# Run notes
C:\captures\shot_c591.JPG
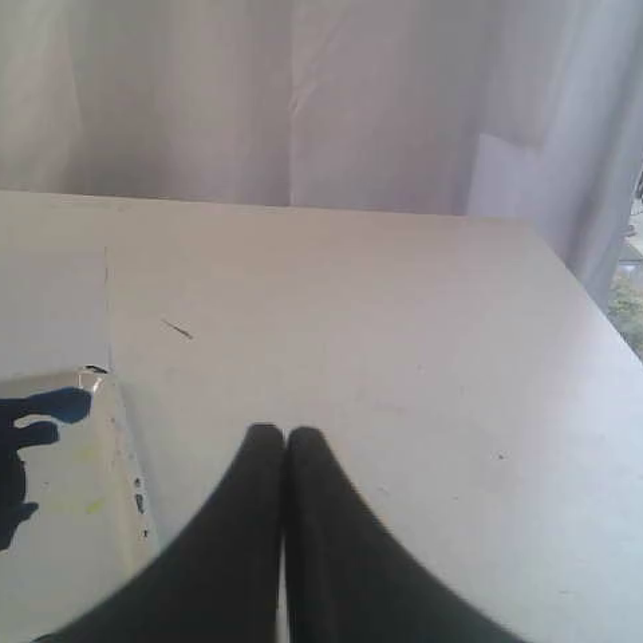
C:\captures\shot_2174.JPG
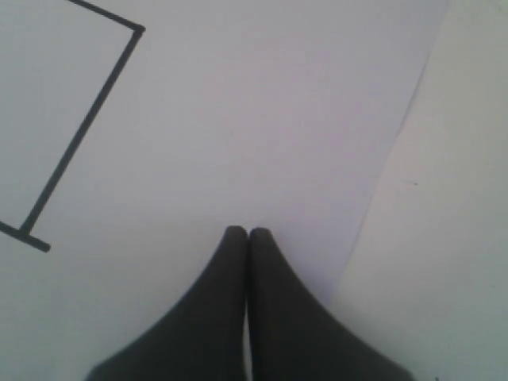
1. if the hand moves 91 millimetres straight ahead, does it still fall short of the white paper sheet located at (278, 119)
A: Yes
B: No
B
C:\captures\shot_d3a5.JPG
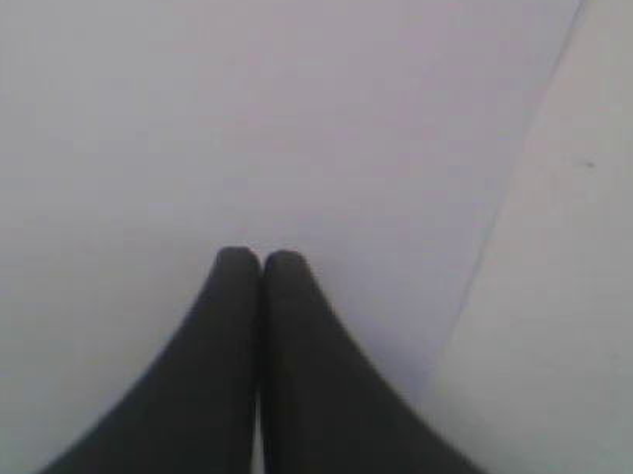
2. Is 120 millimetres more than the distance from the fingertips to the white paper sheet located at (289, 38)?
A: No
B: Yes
B
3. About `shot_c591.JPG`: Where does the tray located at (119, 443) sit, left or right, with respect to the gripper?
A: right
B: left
B
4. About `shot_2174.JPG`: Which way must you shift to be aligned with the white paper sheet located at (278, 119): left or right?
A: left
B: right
B
